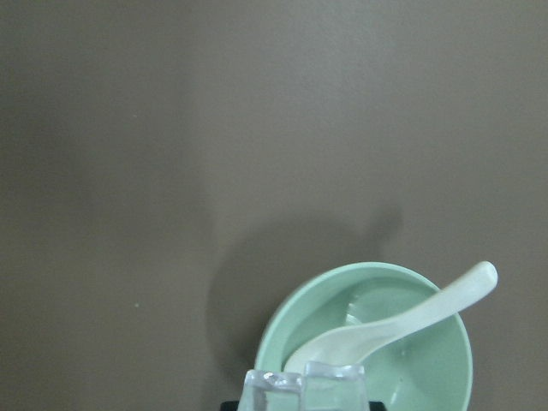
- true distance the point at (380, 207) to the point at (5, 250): 25 cm.
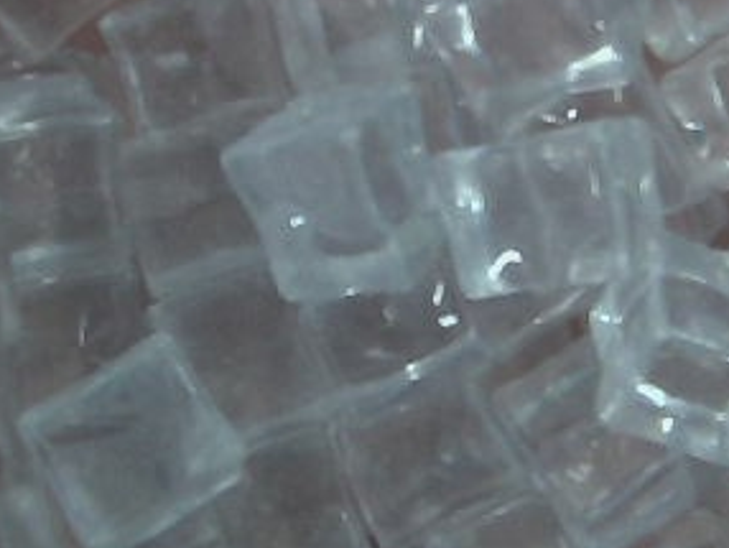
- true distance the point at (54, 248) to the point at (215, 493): 4 cm.
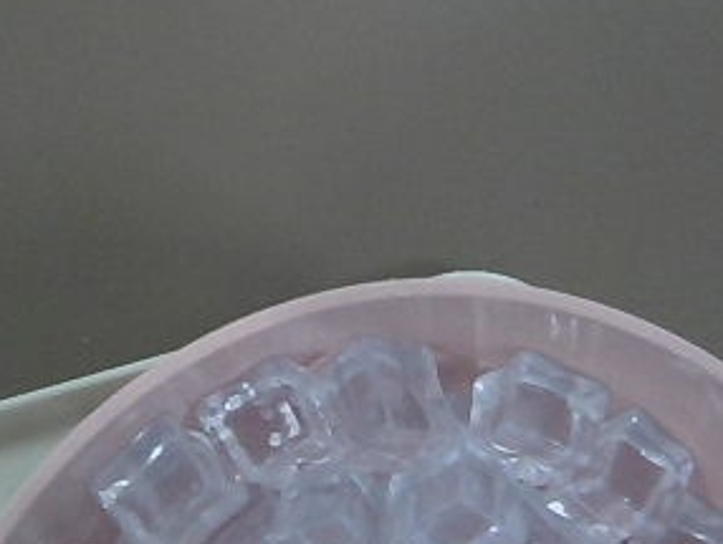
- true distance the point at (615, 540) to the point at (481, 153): 12 cm.
